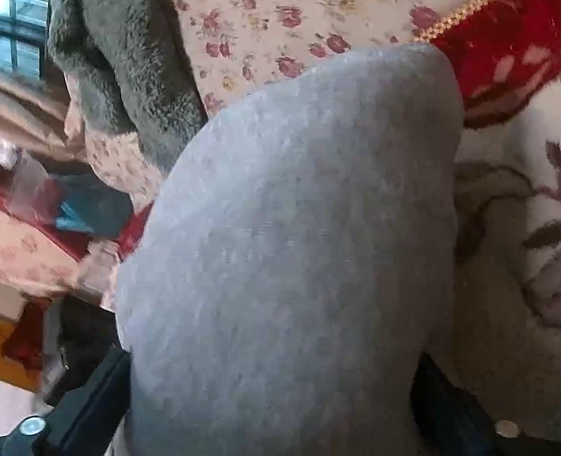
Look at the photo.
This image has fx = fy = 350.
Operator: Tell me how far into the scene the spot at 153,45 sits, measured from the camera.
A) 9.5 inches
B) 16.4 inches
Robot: B) 16.4 inches
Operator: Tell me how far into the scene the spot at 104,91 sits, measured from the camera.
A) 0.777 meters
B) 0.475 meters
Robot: B) 0.475 meters
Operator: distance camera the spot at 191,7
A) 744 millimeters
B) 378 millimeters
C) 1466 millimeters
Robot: B) 378 millimeters
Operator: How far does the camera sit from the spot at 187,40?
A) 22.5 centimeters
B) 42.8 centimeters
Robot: B) 42.8 centimeters
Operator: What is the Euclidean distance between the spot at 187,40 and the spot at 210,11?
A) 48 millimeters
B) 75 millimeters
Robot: B) 75 millimeters
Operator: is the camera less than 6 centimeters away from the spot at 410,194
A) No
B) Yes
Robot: A) No
